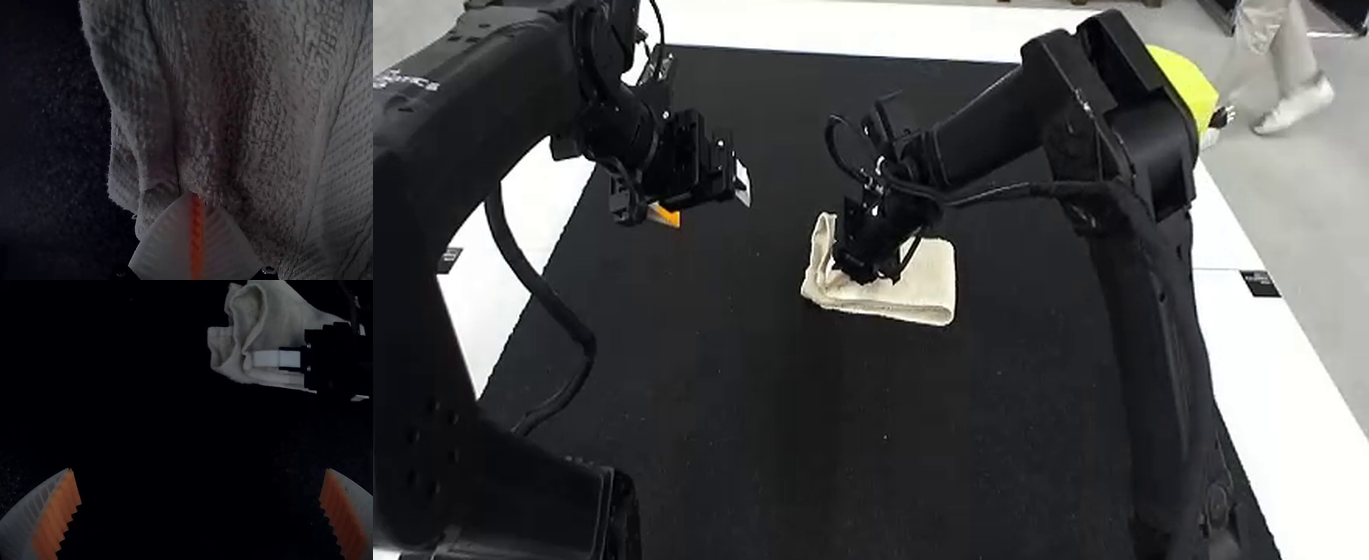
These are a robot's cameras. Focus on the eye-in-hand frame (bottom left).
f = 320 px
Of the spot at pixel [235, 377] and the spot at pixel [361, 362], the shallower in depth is the spot at pixel [361, 362].
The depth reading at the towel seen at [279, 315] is 329 mm.
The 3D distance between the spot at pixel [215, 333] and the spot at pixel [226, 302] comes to 39 mm.
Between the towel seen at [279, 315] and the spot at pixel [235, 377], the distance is 89 mm.
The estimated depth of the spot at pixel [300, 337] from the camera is 336 mm.
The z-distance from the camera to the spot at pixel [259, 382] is 329 mm.
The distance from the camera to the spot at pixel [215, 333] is 320 mm.
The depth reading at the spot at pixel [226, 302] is 323 mm.
